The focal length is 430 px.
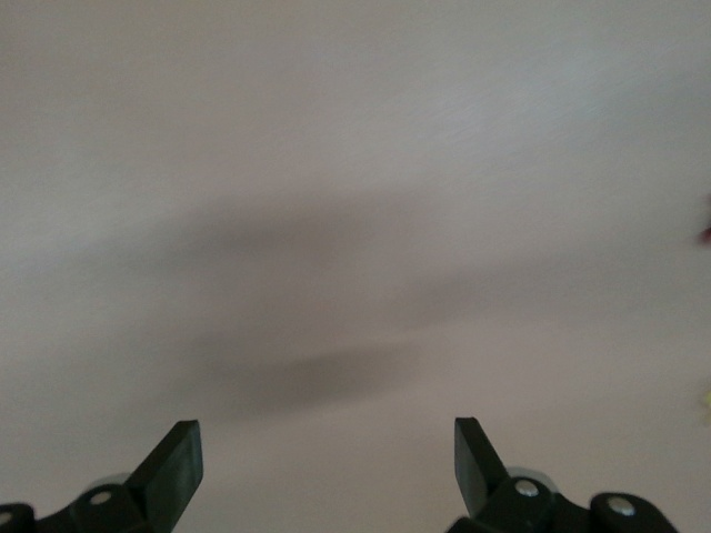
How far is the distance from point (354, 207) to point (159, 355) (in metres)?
0.154

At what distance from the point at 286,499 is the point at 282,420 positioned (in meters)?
0.060

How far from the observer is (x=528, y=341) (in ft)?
0.861

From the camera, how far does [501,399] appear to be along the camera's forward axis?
0.271 metres

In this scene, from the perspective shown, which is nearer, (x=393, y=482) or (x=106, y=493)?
(x=106, y=493)

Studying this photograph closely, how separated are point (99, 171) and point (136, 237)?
42mm

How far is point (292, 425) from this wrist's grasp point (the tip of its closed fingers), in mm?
125

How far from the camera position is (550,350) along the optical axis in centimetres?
26.3

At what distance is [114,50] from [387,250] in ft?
0.610

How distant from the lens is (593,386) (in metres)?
0.268

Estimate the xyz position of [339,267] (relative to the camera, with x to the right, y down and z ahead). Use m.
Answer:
(-0.011, -0.001, 0.255)

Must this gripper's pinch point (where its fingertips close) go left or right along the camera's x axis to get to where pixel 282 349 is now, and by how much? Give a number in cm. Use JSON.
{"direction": "left", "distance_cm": 3.6}

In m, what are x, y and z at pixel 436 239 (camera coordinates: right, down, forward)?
(0.046, -0.017, 0.251)

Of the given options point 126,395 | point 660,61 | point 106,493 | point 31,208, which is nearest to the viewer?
point 106,493

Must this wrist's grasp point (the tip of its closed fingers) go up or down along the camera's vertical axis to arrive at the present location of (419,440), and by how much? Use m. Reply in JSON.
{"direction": "down", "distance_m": 0.052}

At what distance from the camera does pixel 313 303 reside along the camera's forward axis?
260 millimetres

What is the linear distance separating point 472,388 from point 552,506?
17.4 cm

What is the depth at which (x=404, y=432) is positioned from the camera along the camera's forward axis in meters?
0.277

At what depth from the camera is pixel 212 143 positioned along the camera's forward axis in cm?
24.2

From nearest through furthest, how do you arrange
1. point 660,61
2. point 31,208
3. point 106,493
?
point 106,493
point 660,61
point 31,208

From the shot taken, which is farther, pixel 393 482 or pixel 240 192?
pixel 393 482

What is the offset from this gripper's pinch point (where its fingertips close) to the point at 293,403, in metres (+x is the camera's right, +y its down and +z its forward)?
(-0.030, 0.027, 0.110)

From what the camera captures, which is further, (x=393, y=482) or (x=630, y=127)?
(x=393, y=482)

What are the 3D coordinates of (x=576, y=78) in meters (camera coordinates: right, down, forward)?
(0.119, -0.103, 0.232)

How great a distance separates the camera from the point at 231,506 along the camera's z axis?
0.291m

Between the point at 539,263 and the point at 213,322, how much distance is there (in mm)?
199

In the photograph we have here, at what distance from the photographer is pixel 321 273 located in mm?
256
